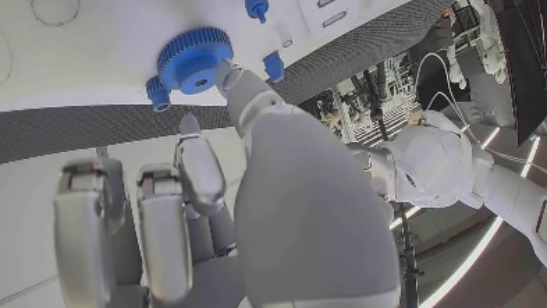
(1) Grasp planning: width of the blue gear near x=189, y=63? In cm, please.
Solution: 5.8 centimeters.
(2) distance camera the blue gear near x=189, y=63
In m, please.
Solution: 0.133 meters.
